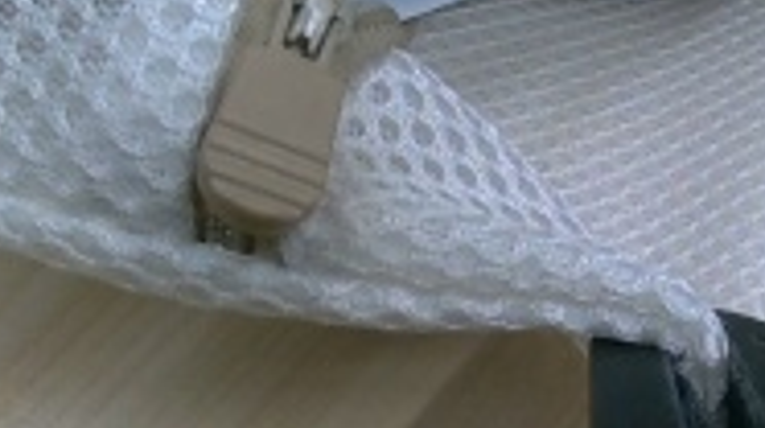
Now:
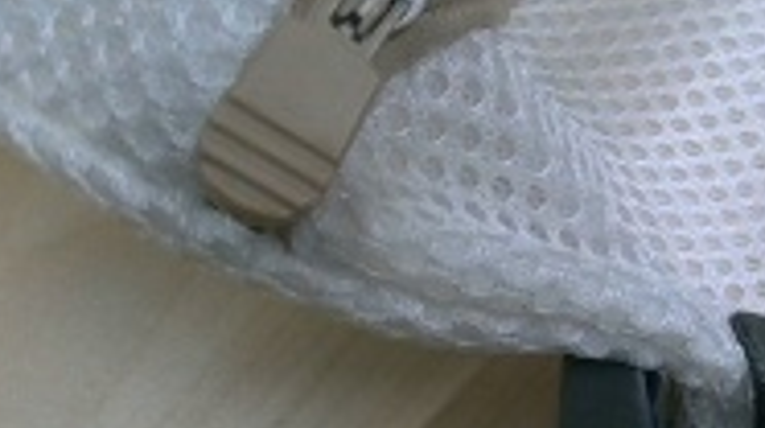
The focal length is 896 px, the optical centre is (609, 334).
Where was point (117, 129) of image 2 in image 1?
moved
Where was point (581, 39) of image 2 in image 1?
hidden
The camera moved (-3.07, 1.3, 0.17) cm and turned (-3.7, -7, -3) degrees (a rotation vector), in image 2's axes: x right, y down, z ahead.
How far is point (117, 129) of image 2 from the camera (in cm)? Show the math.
In image 1: it moved, so can't triangulate
Depth ≈ 9.5 cm
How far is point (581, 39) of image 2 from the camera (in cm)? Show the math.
In image 1: hidden, so can't triangulate
Depth ≈ 12.5 cm
